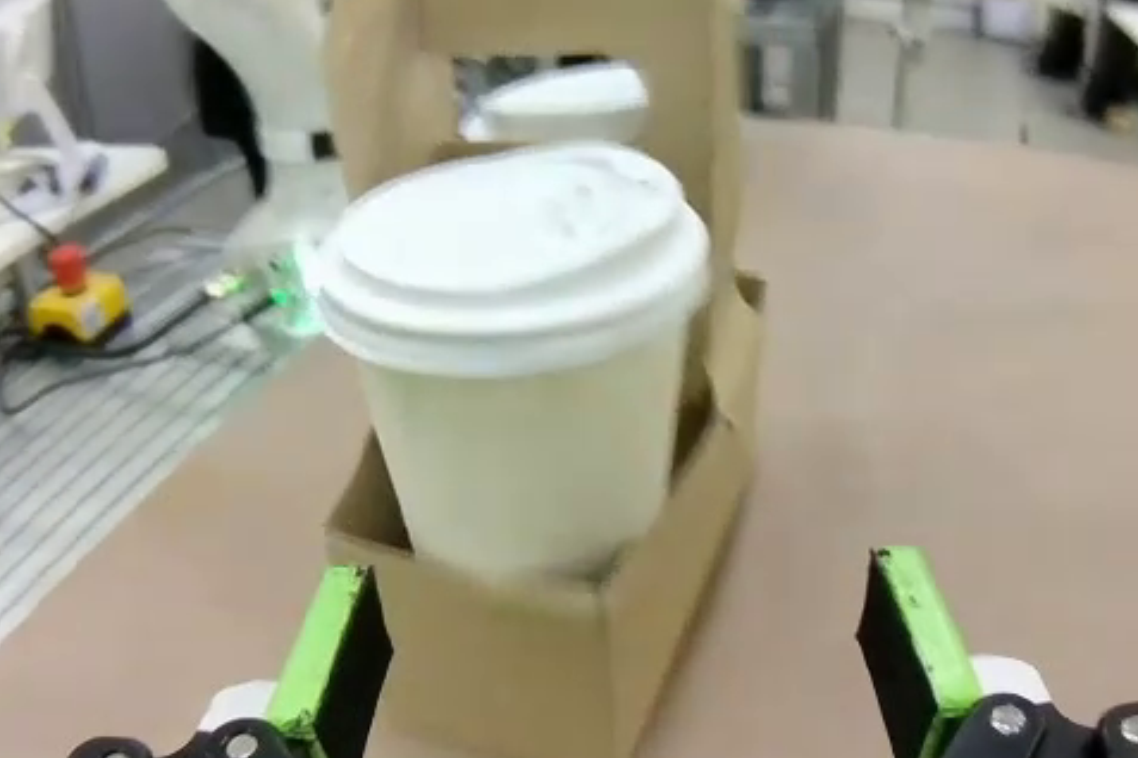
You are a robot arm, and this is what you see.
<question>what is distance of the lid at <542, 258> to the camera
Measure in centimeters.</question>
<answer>16.9</answer>
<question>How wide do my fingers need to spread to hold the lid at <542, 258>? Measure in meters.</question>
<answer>0.085</answer>
